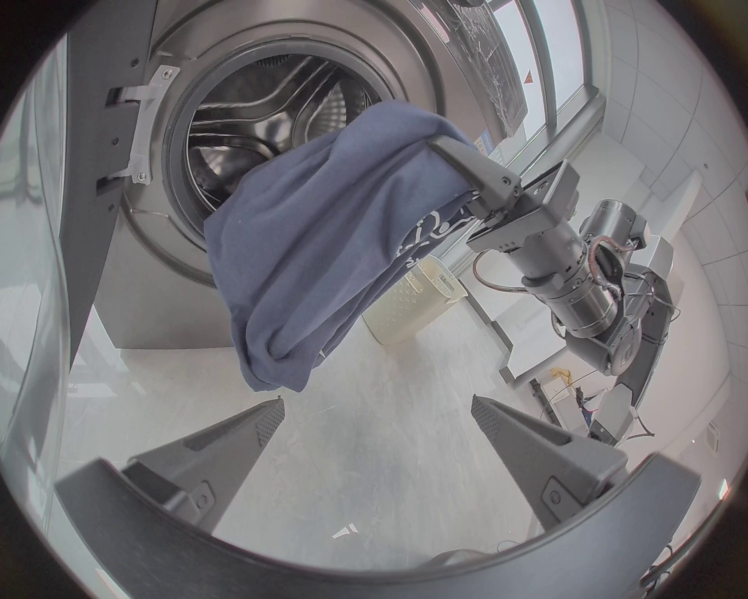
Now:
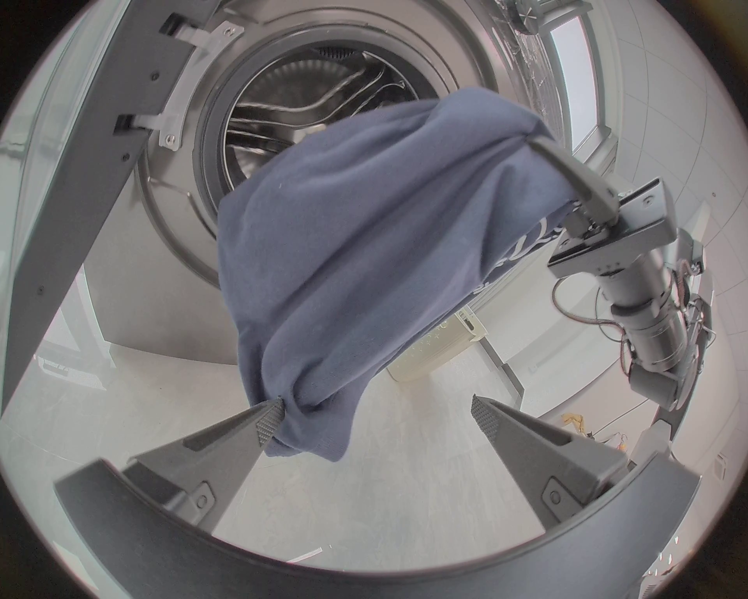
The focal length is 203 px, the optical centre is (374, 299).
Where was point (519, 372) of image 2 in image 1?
[507, 329]
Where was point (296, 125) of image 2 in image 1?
[256, 119]
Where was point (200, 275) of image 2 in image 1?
[190, 277]
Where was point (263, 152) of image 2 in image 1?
[228, 149]
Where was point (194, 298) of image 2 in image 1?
[188, 296]
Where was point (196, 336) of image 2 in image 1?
[194, 327]
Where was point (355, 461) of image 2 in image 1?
[347, 418]
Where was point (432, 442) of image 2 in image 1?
[418, 398]
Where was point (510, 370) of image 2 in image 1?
[499, 327]
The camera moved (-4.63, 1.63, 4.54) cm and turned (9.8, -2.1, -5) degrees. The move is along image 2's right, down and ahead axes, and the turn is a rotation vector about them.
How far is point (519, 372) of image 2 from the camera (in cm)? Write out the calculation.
In image 1: (507, 329)
Lens distortion: too large to triangulate
Estimated depth ≈ 208.6 cm
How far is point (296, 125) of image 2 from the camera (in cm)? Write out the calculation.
In image 1: (256, 119)
Lens distortion: too large to triangulate
Estimated depth ≈ 32.8 cm
